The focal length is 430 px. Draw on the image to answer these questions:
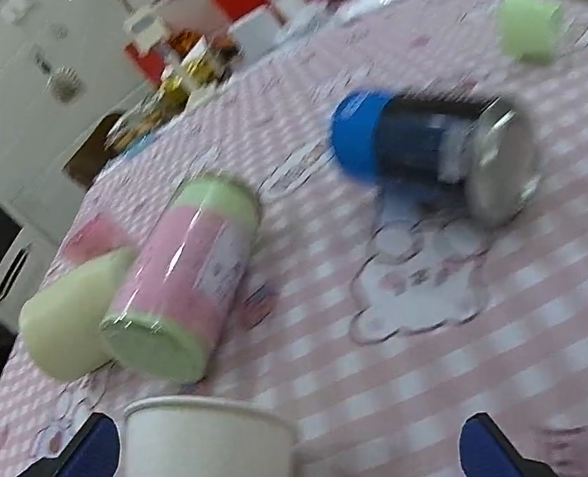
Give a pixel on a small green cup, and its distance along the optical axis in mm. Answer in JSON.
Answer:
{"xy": [526, 23], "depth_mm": 276}

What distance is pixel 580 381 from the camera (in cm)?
13.1

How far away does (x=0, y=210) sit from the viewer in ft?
4.474

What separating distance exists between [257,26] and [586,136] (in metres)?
0.779

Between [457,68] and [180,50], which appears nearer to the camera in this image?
[457,68]

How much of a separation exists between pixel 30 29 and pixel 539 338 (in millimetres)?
1527

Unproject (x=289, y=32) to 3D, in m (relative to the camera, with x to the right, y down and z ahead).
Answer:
(-0.007, -0.422, 0.799)

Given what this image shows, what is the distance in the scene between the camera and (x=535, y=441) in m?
0.125

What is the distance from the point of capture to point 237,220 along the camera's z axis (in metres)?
0.278

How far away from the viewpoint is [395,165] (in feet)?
0.715

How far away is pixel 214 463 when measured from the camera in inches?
4.79

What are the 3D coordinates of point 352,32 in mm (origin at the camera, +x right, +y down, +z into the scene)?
(95, -337, 635)

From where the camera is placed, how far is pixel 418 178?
0.207 metres

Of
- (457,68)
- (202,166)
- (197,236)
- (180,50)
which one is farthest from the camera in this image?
(180,50)

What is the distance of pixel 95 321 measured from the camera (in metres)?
0.274

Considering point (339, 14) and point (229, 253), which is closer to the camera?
point (229, 253)

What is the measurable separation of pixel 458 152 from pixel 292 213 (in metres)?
0.164

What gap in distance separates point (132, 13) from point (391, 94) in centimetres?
122.6
